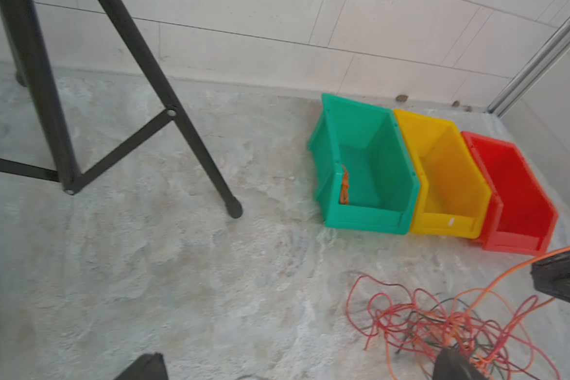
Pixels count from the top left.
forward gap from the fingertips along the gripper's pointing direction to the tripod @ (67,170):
8.5 in
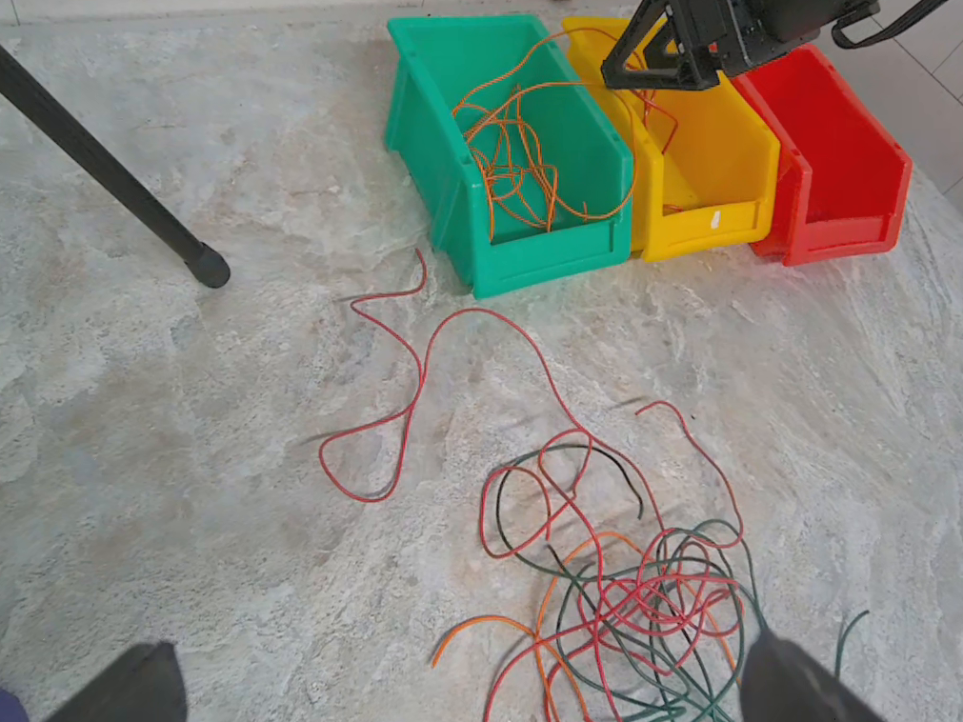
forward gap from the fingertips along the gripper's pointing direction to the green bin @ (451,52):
16.3 in
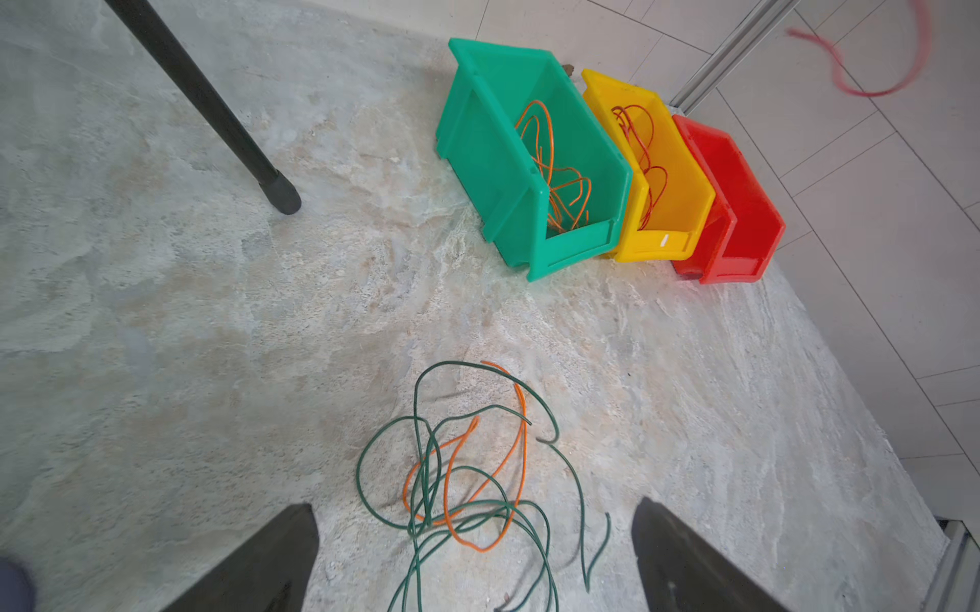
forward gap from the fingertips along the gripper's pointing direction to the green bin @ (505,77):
12.2 in
